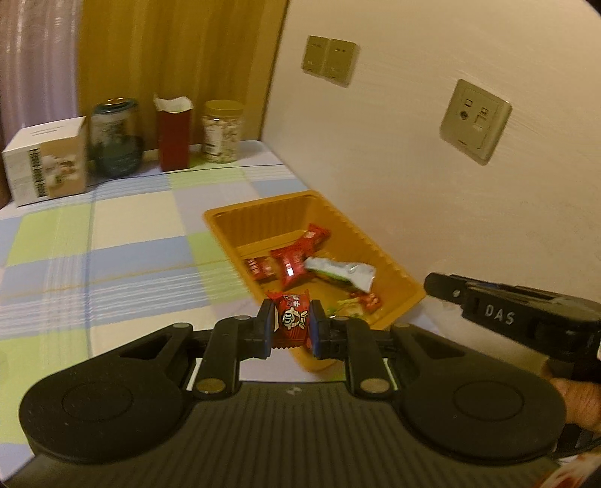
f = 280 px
I need to know if pixel (106,217) is closer than 900 mm to the camera. -> Yep.
Depth estimate for pixel (430,77), please. Tell me briefly. -> That's 323 mm.
Looking at this photo, what's the depth of pixel (156,209)? Tell me briefly. -> Its depth is about 481 mm.
Given 400 mm, is pixel (266,185) nearer the camera than that? -> Nope.
Which one is deeper in the image, pixel (417,222) or pixel (175,61)? Tell me briefly. -> Pixel (175,61) lies farther out.
Say the depth of pixel (172,61). Tell me briefly. -> The camera is 528 mm from pixel (172,61).
Taking depth into account, what's the distance between pixel (430,77) and pixel (266,185)? Tell me briefly. -> Approximately 407 mm.
